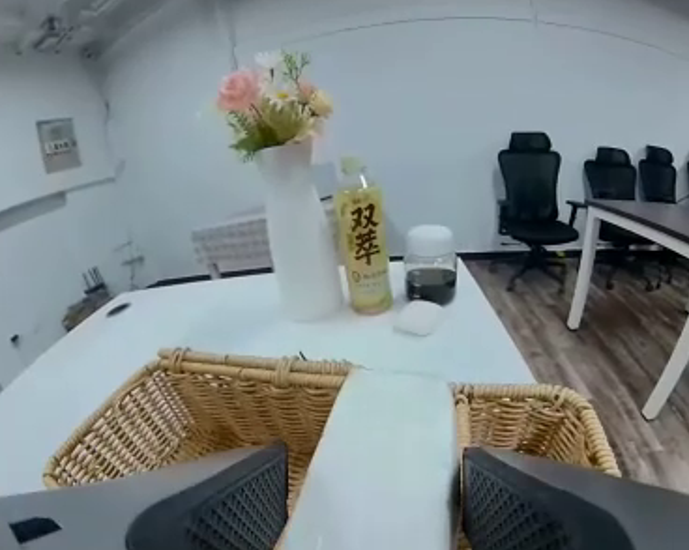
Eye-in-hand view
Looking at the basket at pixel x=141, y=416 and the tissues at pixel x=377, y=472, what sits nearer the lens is the tissues.
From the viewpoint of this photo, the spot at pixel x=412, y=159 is 222.1 cm away.
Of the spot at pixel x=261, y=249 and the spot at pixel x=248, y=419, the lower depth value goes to the spot at pixel x=248, y=419.
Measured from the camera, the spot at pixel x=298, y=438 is 19.2 cm away.
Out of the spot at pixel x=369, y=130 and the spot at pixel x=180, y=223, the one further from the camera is the spot at pixel x=180, y=223.
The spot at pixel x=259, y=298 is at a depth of 50.1 cm.
